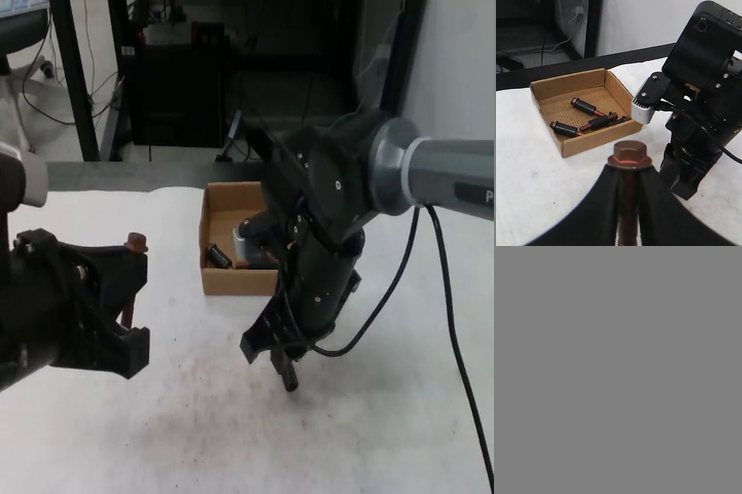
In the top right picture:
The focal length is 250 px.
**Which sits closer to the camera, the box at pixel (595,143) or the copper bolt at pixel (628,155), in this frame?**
Looks like the copper bolt.

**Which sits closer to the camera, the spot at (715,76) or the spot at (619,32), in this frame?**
Looks like the spot at (715,76).

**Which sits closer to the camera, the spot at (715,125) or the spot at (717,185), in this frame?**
Looks like the spot at (715,125).

